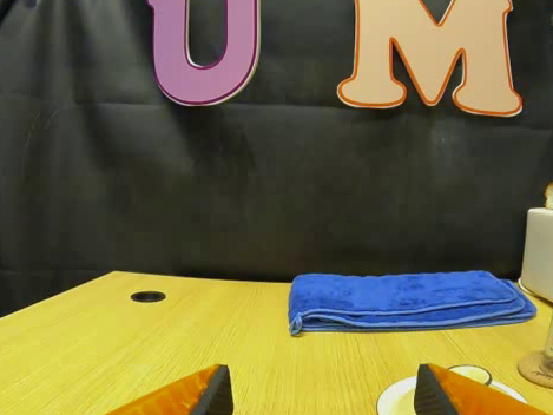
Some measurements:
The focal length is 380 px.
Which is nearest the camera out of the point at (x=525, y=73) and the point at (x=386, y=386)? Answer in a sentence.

Of the point at (x=525, y=73) and the point at (x=386, y=386), the shallower in depth is the point at (x=386, y=386).

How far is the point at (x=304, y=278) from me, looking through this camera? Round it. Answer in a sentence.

The z-distance from the camera to the point at (x=304, y=278) is 58 centimeters.

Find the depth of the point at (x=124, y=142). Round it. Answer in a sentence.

The photo places the point at (x=124, y=142) at a depth of 63 centimeters.

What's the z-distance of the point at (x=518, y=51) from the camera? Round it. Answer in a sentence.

Looking through the camera, the point at (x=518, y=51) is about 53 centimeters away.

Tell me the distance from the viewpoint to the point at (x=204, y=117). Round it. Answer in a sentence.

In camera coordinates, the point at (x=204, y=117) has a depth of 63 centimeters.

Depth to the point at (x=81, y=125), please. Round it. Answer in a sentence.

The point at (x=81, y=125) appears at a camera distance of 62 centimeters.

